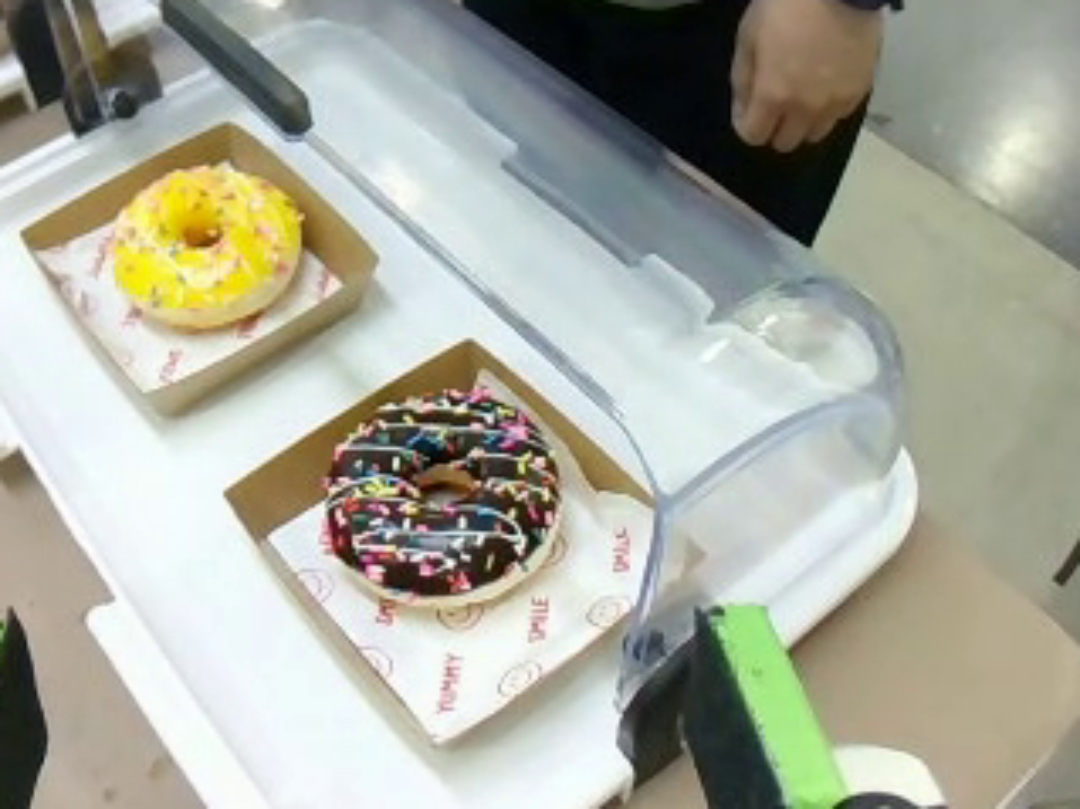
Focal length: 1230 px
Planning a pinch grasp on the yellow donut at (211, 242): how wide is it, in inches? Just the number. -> 3.5
